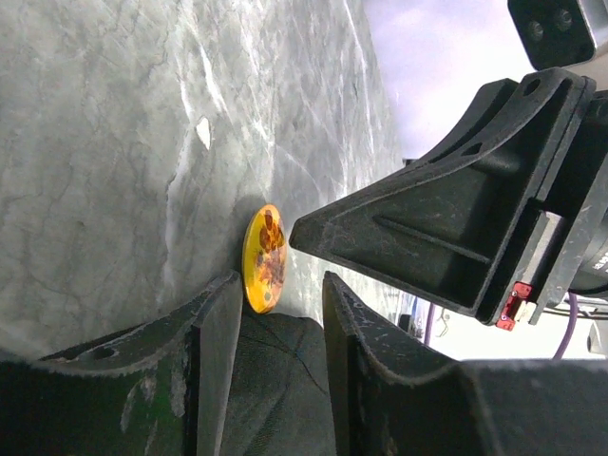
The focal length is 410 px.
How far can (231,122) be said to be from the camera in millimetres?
150

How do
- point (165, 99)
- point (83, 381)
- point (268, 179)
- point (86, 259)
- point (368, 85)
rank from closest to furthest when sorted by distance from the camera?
point (83, 381) < point (86, 259) < point (165, 99) < point (268, 179) < point (368, 85)

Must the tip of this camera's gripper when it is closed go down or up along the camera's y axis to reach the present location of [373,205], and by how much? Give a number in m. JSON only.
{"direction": "up", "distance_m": 0.027}

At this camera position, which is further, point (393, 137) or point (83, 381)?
point (393, 137)

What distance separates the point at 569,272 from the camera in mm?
156

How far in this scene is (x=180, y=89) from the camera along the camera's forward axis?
125 mm

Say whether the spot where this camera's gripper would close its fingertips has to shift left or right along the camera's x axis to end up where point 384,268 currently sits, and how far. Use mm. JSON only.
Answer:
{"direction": "right", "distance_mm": 43}

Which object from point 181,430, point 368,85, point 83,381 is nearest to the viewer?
point 83,381

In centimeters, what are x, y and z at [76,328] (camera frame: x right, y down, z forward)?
(-5.4, 2.4, 9.5)

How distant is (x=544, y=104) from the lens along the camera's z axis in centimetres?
15.3

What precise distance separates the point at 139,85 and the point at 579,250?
6.33 inches

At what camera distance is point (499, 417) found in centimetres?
3.1

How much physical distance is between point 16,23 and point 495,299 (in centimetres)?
17.0

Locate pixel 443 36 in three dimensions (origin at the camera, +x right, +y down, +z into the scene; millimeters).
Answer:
(120, -165, 355)

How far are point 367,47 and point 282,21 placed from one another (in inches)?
5.31

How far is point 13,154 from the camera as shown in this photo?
81 millimetres

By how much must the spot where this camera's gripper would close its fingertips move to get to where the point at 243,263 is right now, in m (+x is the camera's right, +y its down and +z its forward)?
(-0.013, -0.005, 0.002)

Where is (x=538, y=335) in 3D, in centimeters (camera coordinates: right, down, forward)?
(49.4, 22.8, 86.7)

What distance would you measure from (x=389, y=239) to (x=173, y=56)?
104 millimetres

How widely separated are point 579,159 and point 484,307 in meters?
0.067

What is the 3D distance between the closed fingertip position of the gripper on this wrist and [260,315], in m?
0.029

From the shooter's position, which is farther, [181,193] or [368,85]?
[368,85]

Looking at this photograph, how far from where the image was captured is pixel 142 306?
113 millimetres

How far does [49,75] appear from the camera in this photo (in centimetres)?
8.7

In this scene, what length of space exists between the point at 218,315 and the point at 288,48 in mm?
133

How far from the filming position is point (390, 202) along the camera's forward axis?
0.164m

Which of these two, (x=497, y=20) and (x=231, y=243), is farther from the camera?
(x=497, y=20)
